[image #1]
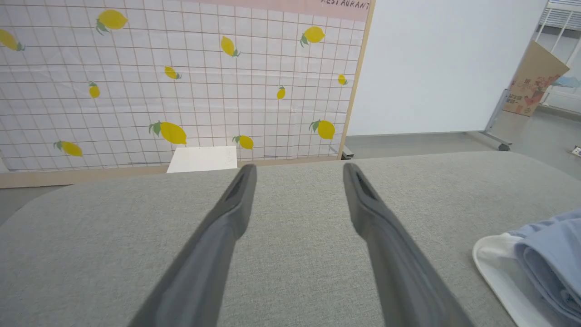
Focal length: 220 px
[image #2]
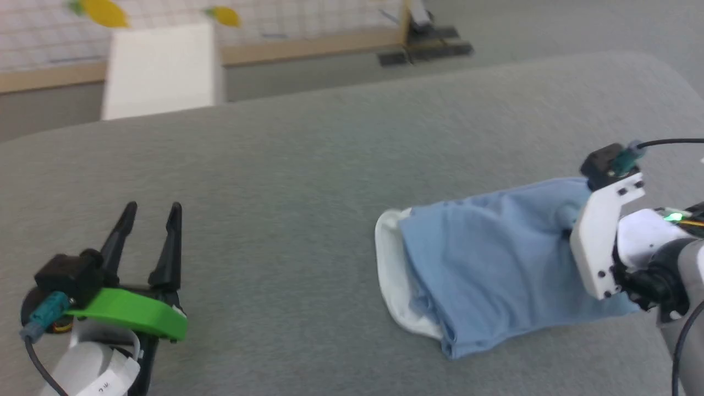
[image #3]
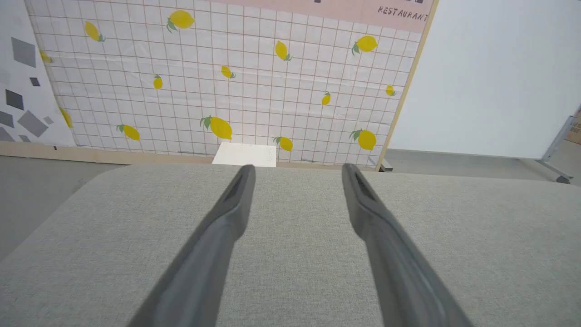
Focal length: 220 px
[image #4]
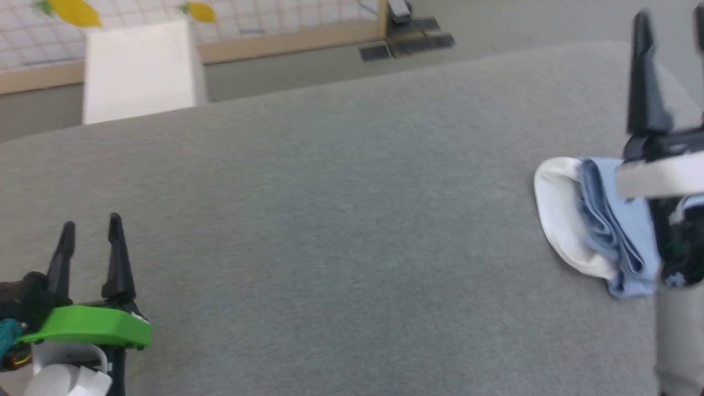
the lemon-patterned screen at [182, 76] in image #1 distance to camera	68.4 cm
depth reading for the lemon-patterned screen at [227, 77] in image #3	73.5 cm
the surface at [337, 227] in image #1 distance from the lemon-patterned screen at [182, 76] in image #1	65.6 cm
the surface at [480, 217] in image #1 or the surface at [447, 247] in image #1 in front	the surface at [447, 247] in image #1
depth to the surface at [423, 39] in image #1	98.5 cm
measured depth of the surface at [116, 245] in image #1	22.9 cm
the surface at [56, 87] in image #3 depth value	70.9 cm
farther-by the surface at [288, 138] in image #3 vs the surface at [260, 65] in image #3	13.9 cm
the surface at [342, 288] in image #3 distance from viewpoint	21.0 cm
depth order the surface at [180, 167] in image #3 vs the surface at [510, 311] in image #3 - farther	the surface at [180, 167] in image #3
